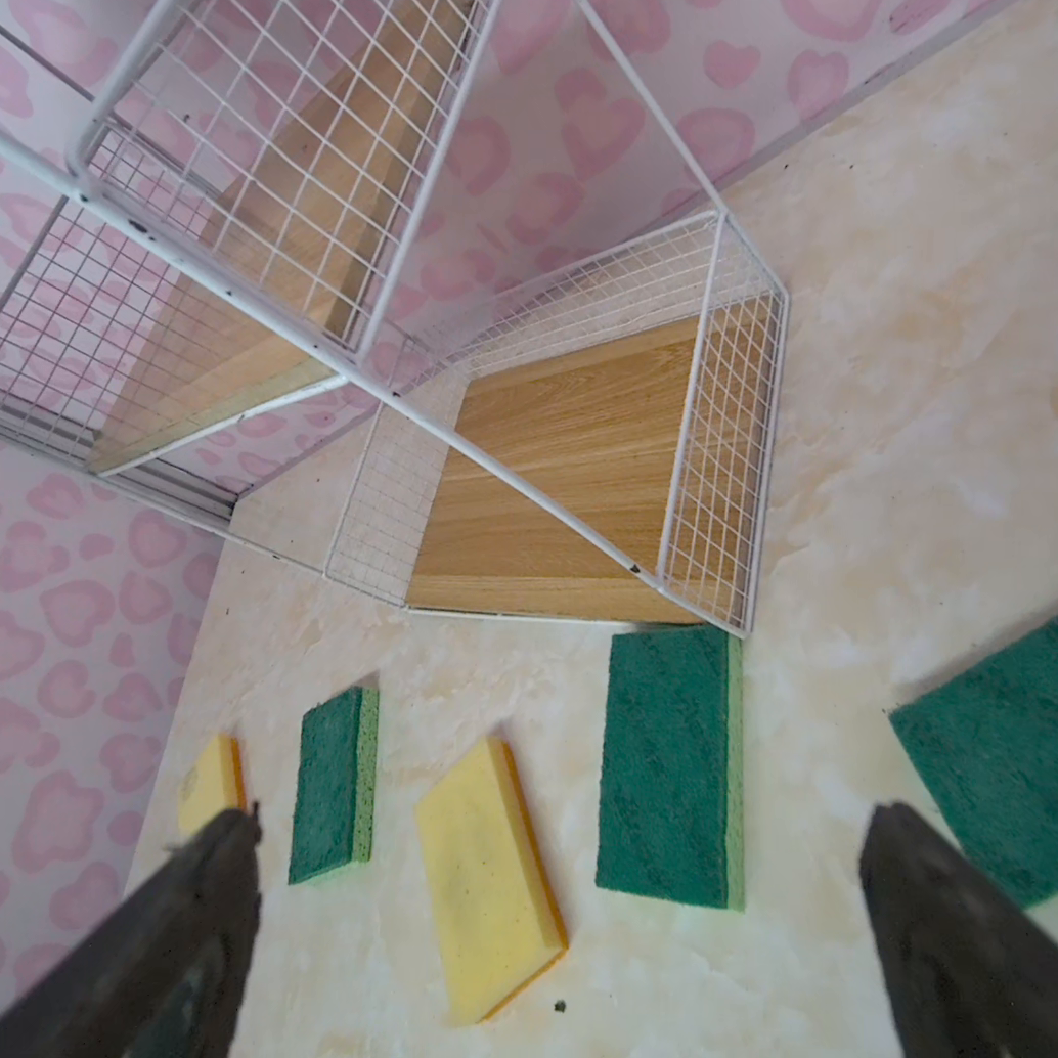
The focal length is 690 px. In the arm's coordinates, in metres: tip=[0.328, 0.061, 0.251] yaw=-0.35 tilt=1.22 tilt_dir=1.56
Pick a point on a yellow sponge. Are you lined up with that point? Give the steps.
Yellow sponge: pixel (497, 922)
Going straight down, the gripper lands at: (1009, 921)
Gap right in the picture ≈ -0.233 m
Gap up in the picture ≈ 0.009 m
Picture right, in the arm's axes = (cos(yaw), sin(yaw)) = (cos(-0.35), sin(-0.35)) = (0.939, -0.343)
Picture up, in the arm's axes = (-sin(yaw), cos(yaw)) = (0.343, 0.939)
Move = gap right · picture right + gap up · picture up = -0.233 · (0.939, -0.343) + 0.009 · (0.343, 0.939) = (-0.216, 0.088) m
New position = tip + move = (0.328, 0.061) + (-0.216, 0.088) = (0.112, 0.149) m
Length of the move = √((-0.216)² + 0.088²) = 0.233 m
Lined up (within 0.02 m)? 0.233 ≥ 0.02, so no
